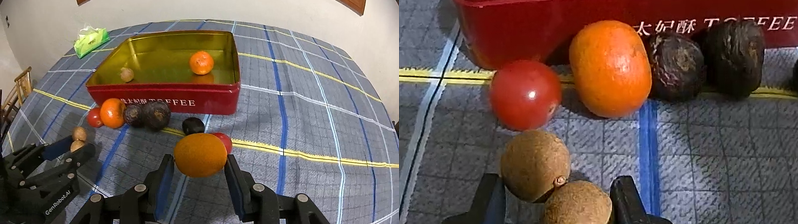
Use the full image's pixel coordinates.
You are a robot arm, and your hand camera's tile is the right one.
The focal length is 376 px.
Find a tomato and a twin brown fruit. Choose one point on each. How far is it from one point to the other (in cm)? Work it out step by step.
Tomato: at (524, 94), depth ≈ 15.1 cm
Twin brown fruit: at (536, 166), depth ≈ 11.2 cm
Gap in the image plane ≈ 2.2 cm
Depth gap = 15.1 − 11.2 = 3.9 cm
Straight-line distance = √(gap in the image plane² + depth gap²) = √(2.2² + 3.9²) = 4.5 cm
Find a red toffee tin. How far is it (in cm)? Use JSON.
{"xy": [652, 16], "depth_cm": 16.9}
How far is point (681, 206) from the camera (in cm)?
14.1
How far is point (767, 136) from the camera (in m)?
0.16
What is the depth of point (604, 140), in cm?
16.3
